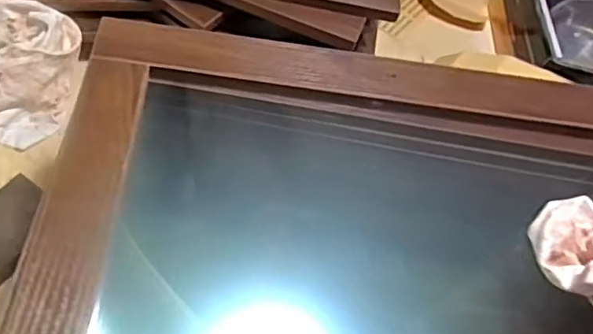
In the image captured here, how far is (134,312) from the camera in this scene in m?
0.566

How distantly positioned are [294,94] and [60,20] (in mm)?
346

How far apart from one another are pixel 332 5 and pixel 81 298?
44.7 centimetres

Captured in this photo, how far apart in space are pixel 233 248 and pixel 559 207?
0.989 feet

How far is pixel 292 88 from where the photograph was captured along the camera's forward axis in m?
0.447

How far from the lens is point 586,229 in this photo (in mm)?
421

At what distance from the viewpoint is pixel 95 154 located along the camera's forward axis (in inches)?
14.46

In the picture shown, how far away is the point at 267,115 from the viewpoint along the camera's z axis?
471mm

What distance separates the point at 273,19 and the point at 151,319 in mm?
348

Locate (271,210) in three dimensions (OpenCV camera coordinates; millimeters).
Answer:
(-29, 44, 584)

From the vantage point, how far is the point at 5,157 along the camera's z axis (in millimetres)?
606

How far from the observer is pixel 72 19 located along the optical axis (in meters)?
0.641

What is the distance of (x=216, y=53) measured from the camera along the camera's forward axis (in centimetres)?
45.0

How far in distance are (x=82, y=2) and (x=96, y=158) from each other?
35.9cm

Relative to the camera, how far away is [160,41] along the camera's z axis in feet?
1.443

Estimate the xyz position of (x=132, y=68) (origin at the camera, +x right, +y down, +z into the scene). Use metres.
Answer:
(-0.123, -0.074, 0.411)

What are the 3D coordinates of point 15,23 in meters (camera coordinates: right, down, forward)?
(-0.325, -0.166, 0.615)

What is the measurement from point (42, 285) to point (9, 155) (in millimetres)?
353
